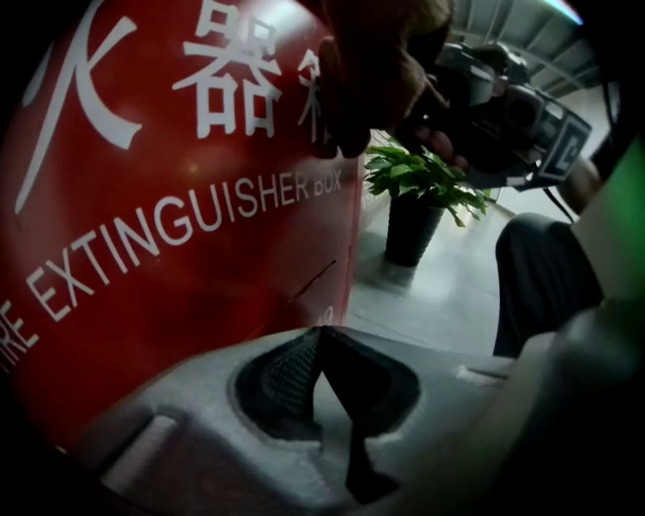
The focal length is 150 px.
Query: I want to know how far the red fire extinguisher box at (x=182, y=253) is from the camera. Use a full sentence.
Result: The distance from the camera to the red fire extinguisher box at (x=182, y=253) is 1.9 inches.
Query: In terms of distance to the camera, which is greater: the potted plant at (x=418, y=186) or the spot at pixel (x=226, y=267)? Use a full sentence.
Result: Of the potted plant at (x=418, y=186) and the spot at pixel (x=226, y=267), the one with the larger depth is the potted plant at (x=418, y=186).
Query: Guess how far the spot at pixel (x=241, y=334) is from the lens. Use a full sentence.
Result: The depth of the spot at pixel (x=241, y=334) is 3.4 inches.
